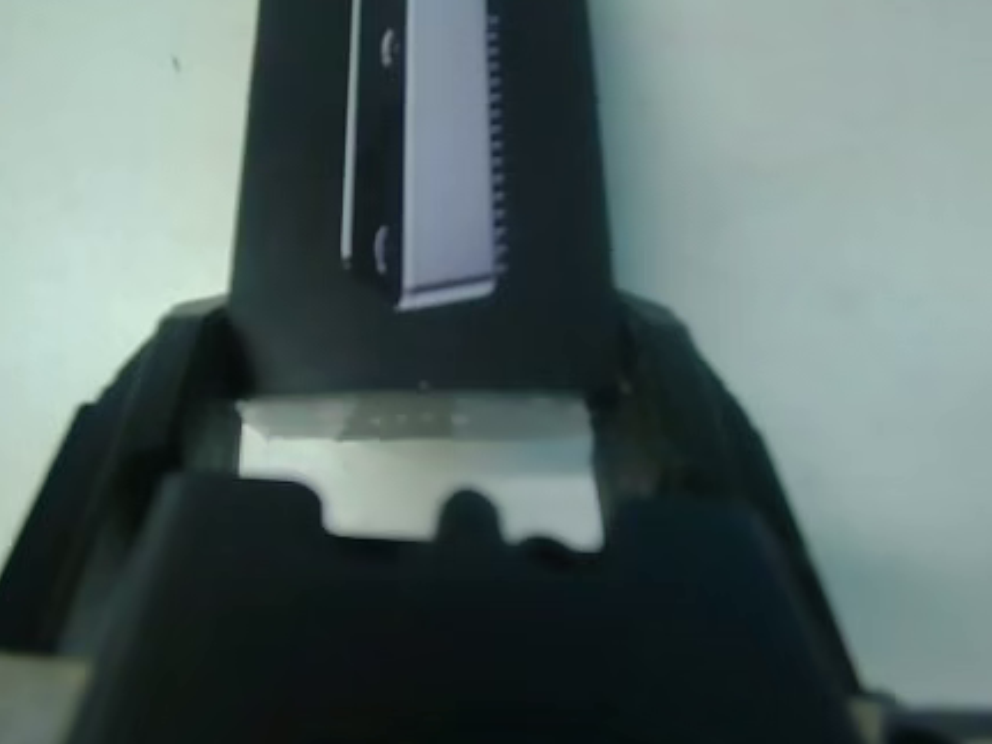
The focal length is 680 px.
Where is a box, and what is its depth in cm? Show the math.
Position in the image: (424, 247)
Edges: (248, 134), (594, 99)
Span in the image = sqrt((594 - 248)^2 + (134 - 99)^2) = 348 px
Actual span: about 5.8 cm
Depth = focal length * actual span / span in the image = 680 * 5.8 / 348 = 11.3 cm
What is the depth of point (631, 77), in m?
0.167
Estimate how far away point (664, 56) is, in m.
0.166
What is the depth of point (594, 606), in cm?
5.1
